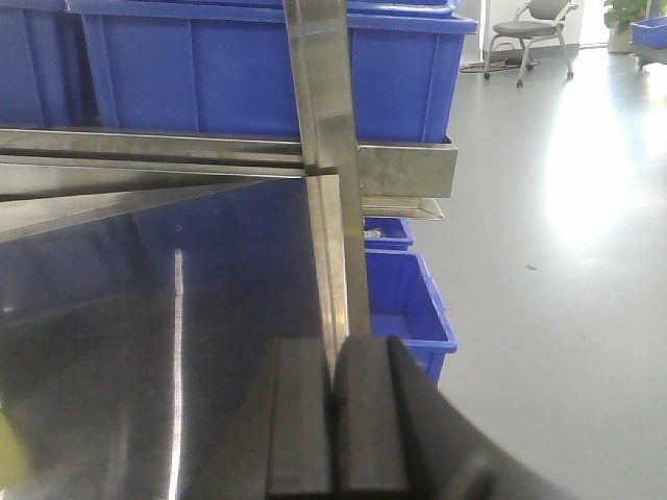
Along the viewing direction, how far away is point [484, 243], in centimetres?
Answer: 200.7 cm.
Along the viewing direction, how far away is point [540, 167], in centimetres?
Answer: 263.4 cm.
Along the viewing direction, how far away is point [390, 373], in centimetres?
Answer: 10.4 cm.
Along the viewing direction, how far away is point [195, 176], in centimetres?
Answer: 60.5 cm.
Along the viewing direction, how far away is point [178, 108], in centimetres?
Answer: 63.6 cm.
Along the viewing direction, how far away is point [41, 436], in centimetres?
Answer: 28.6 cm.
